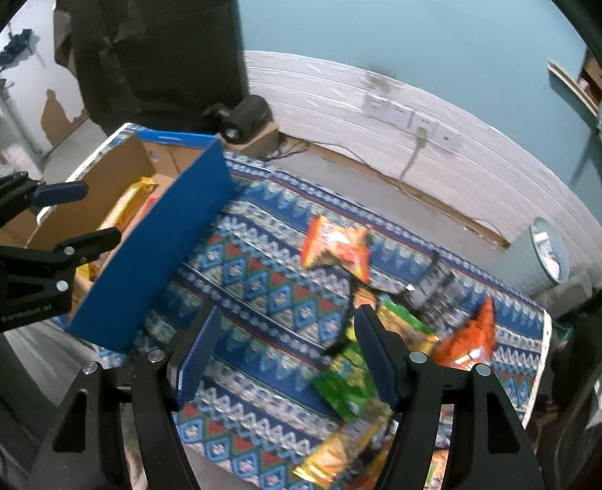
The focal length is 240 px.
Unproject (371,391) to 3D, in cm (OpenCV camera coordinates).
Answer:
(7.2, 14.4, 20.3)

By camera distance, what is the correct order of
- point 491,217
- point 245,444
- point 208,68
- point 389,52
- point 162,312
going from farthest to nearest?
point 491,217
point 208,68
point 389,52
point 162,312
point 245,444

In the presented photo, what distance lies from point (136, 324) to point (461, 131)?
0.913 m

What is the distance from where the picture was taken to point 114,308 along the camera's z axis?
0.667 ft

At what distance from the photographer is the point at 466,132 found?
1.872ft

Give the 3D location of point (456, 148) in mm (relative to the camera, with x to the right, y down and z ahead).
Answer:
(514, -315, 635)

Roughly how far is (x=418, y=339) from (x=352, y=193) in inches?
29.04

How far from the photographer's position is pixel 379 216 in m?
0.347

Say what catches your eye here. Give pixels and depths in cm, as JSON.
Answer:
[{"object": "green snack bag", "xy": [347, 383], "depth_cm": 20.7}, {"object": "patterned cloth", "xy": [258, 276], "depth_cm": 31.2}]

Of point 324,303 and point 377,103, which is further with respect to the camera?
point 377,103

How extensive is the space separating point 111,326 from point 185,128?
2.519 ft

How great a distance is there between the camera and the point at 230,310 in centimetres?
28.7

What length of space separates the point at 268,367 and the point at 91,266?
0.334 m

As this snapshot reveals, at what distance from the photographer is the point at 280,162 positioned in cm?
95.9

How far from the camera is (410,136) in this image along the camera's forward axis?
706 mm

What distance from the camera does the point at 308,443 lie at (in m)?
0.210

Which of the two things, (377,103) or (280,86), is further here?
(280,86)

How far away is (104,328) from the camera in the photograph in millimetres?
193
